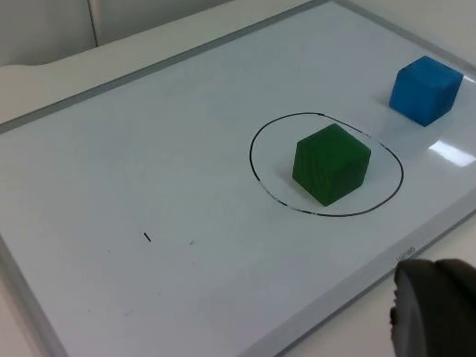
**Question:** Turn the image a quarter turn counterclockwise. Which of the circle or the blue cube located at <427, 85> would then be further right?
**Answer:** The circle

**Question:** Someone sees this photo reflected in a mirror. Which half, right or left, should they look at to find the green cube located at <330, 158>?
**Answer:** Left

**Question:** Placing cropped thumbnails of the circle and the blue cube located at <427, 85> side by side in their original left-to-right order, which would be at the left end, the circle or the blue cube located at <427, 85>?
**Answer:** The circle

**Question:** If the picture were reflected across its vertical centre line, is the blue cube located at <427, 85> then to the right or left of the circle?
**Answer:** Left

